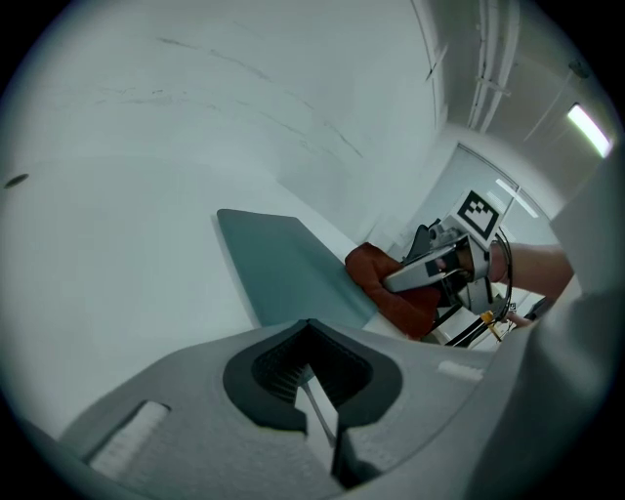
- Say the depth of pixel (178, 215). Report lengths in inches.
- 6.0 in
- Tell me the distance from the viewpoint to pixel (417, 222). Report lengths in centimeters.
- 200.0 cm
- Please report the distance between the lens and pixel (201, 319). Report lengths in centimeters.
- 8.9 cm
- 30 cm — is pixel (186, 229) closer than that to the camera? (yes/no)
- yes
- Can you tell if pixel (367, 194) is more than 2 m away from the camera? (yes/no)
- no
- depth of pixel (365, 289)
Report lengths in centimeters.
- 19.9 cm
